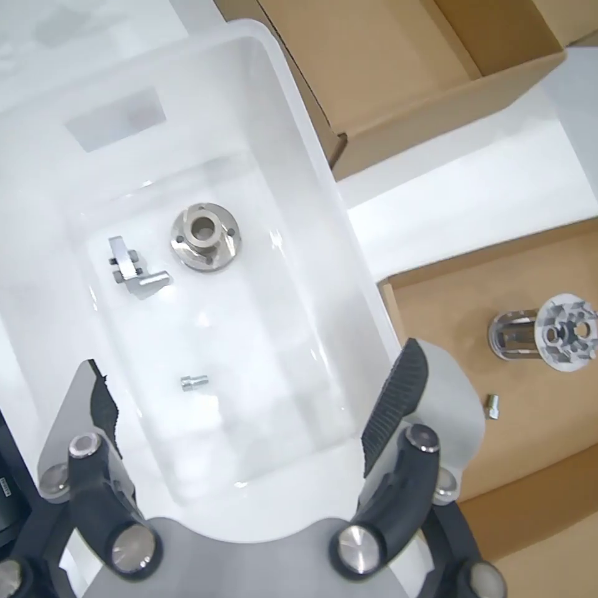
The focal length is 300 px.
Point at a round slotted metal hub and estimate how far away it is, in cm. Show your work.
Position in the image: (207, 239)
Opposite edges: (185, 209), (226, 264)
Size in the image = sqrt((226 - 185)^2 + (264 - 209)^2) = 69 px
Actual size ≈ 5.4 cm
Depth = focal length * actual size / size in the image = 300 * 5.4 / 69 = 23.5 cm
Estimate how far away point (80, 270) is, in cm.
24.8
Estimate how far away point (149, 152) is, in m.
0.23
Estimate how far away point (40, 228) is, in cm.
24.3
